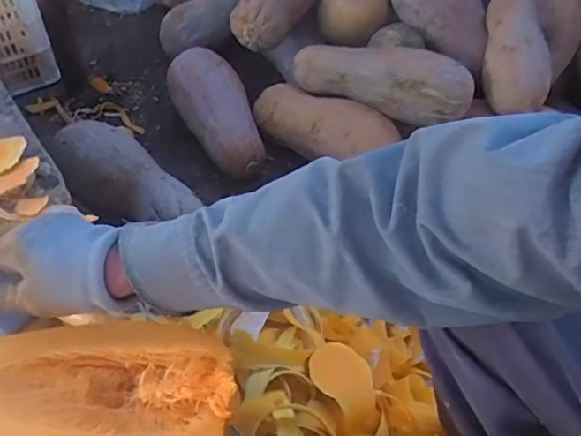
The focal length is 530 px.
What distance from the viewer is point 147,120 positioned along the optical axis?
4.280 ft

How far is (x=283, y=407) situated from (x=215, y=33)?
110.7 centimetres

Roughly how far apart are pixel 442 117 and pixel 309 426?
26.61 inches

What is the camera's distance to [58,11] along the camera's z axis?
3.816 feet

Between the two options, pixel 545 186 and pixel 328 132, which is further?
pixel 328 132

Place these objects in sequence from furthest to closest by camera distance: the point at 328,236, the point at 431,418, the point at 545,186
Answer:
the point at 431,418 > the point at 328,236 > the point at 545,186

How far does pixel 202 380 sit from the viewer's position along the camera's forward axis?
1.418 feet

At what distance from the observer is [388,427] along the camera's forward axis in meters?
0.62

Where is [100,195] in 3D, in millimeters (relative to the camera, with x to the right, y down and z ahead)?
(-392, -46, 1081)

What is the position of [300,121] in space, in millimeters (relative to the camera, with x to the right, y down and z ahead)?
(22, -210, 1140)

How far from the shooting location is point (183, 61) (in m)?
1.16

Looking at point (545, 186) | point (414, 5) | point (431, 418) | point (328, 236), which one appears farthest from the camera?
point (414, 5)

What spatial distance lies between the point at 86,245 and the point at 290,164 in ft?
2.68

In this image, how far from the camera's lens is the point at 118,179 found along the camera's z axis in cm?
101.1

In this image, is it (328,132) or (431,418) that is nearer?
(431,418)

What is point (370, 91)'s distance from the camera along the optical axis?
1.09 m

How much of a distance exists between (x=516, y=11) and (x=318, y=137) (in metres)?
0.47

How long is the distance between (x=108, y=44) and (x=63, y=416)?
1368 millimetres

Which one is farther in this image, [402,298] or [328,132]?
[328,132]

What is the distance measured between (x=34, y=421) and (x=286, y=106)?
0.88 meters

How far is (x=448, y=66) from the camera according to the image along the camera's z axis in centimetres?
98.3

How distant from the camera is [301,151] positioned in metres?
1.16

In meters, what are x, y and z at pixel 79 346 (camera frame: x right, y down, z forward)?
(-0.185, 0.112, 0.458)
